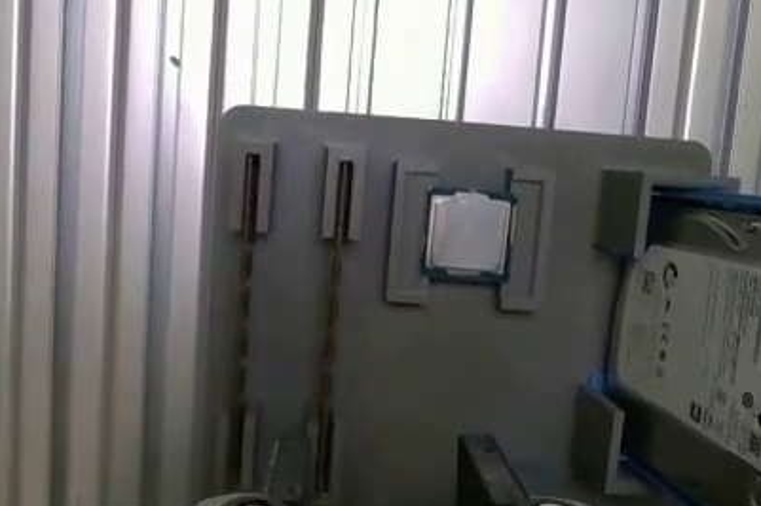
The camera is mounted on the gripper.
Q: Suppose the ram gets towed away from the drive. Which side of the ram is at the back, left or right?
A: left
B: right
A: B
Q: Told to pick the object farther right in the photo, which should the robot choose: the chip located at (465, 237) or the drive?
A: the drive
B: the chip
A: A
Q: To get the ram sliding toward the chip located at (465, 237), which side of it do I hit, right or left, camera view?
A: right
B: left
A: B
